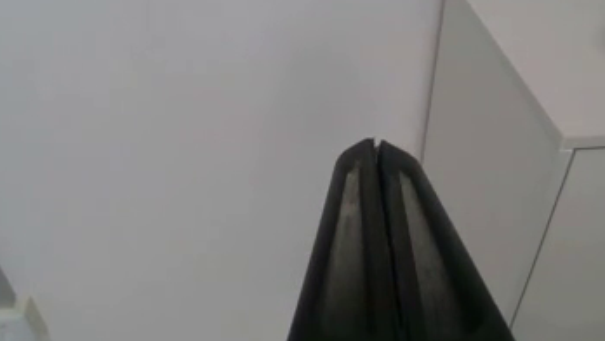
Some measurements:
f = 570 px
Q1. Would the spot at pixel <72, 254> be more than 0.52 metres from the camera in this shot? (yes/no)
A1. yes

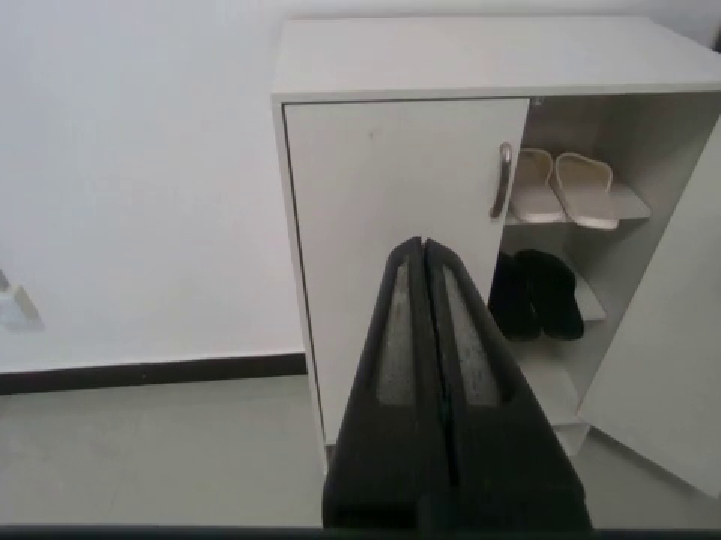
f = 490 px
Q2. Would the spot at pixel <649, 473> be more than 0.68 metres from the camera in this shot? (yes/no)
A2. yes

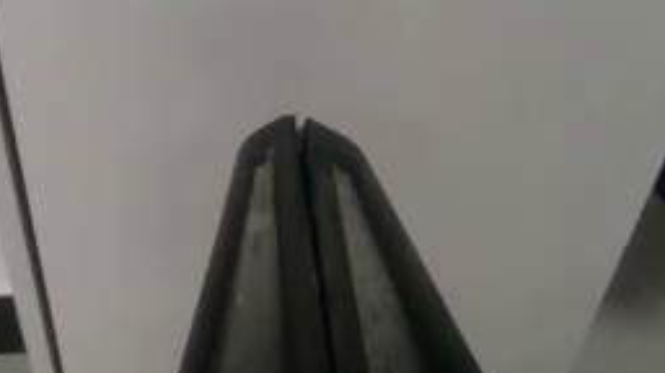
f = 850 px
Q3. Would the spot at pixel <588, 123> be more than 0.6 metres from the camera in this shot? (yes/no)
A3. no

